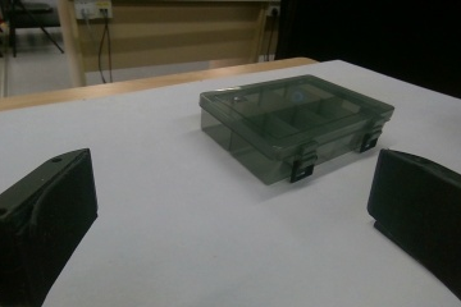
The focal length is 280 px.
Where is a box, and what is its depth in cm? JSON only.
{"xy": [258, 122], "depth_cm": 30.0}
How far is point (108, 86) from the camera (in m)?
0.504
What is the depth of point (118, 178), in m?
0.266
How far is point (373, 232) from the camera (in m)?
0.230
